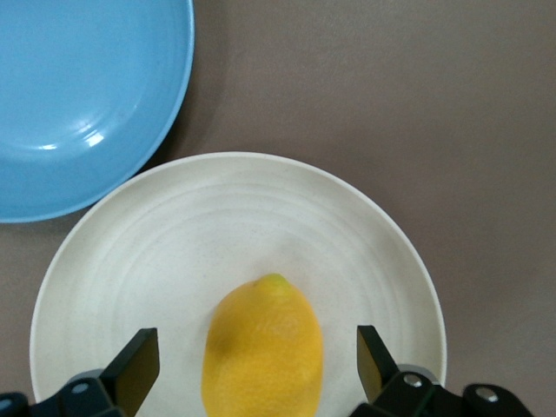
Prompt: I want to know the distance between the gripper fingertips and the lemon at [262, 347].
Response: 1.7 cm

